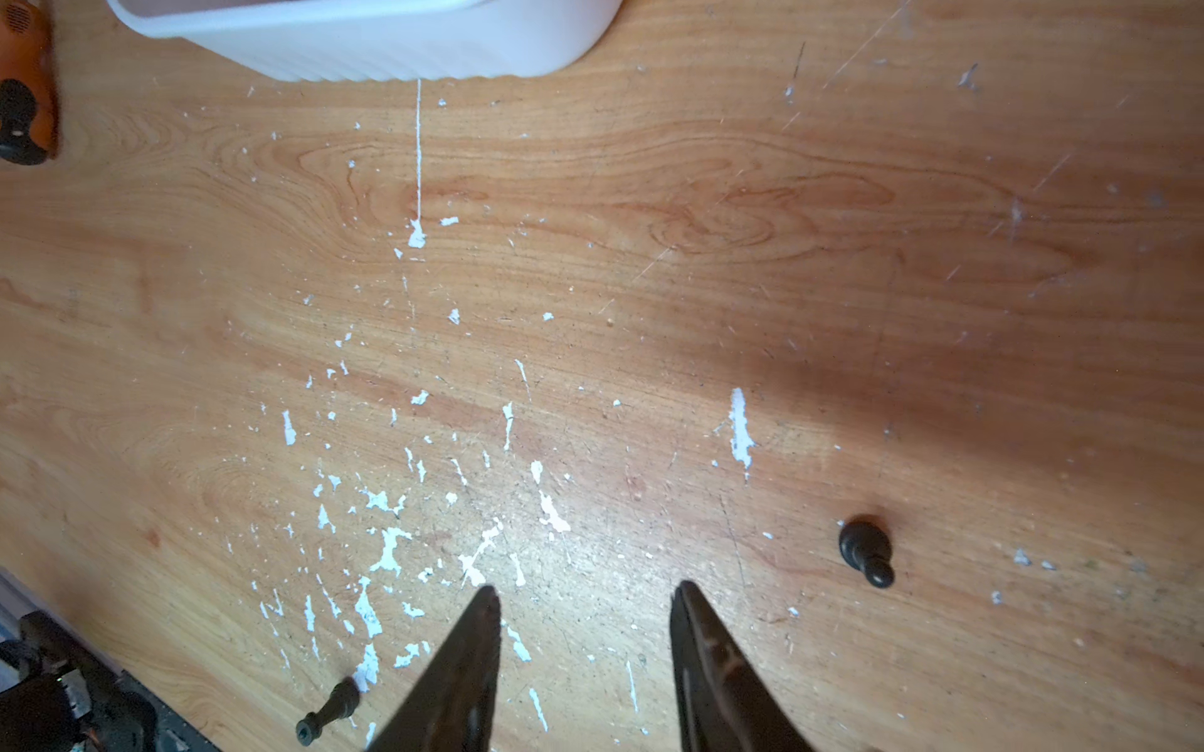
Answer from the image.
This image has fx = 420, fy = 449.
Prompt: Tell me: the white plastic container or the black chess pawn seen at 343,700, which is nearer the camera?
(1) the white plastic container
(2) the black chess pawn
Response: 1

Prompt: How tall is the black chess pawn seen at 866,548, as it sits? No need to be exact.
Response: 2 cm

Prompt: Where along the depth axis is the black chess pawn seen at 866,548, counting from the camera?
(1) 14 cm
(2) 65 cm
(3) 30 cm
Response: 1

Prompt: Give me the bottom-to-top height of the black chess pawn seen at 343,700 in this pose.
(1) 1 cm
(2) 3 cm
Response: 2

